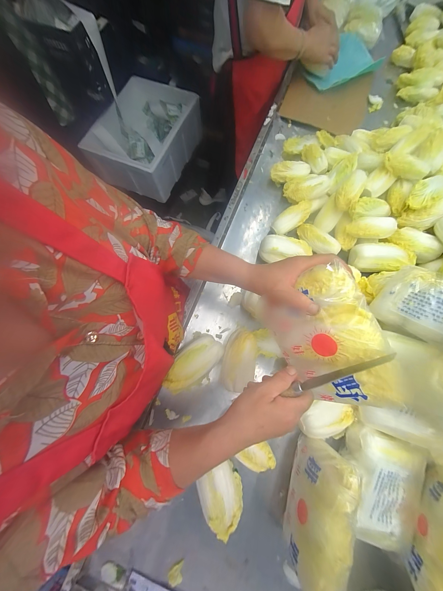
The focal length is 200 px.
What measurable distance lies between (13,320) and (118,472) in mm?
218

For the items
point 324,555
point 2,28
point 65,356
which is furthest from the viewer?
point 2,28

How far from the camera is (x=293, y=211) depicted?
513 mm

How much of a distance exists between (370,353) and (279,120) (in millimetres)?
764

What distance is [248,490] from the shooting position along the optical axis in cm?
42.1

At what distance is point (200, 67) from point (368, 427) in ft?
5.29

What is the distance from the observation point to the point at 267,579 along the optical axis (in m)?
0.38

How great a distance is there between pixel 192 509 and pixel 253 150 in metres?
0.90

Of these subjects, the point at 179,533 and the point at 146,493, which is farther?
the point at 179,533

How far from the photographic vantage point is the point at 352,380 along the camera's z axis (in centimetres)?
24.9

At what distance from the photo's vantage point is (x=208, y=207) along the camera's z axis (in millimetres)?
1476

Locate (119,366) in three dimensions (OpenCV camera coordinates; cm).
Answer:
(-11.7, 8.1, 22.8)

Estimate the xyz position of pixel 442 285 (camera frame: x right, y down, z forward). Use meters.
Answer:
(0.411, -0.019, 0.373)

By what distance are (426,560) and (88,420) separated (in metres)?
0.56

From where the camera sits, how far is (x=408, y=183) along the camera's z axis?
1.637 ft

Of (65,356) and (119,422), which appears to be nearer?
(65,356)

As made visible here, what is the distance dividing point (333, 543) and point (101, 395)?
39.5cm

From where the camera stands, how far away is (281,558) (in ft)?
1.27

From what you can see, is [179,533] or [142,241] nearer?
[142,241]

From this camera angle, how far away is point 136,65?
1.04m

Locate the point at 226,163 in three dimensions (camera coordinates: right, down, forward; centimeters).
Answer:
(3.8, -96.3, 146.1)

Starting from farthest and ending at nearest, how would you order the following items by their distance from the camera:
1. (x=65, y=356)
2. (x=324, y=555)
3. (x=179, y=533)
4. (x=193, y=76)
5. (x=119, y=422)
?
1. (x=193, y=76)
2. (x=179, y=533)
3. (x=324, y=555)
4. (x=119, y=422)
5. (x=65, y=356)

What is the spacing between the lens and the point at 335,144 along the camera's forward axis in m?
0.62
